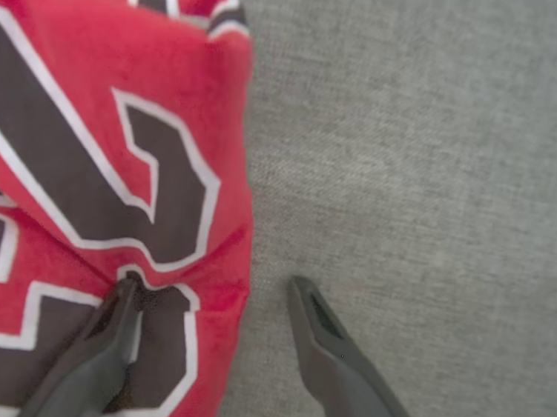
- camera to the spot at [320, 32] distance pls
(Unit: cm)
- 9.5 centimeters
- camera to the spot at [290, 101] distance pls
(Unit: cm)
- 9.4 centimeters
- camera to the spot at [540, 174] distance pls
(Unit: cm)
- 10.5 centimeters
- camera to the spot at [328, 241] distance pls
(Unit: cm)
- 9.7 centimeters
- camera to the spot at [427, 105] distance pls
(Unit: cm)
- 10.0 centimeters
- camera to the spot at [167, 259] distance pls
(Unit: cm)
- 8.1 centimeters
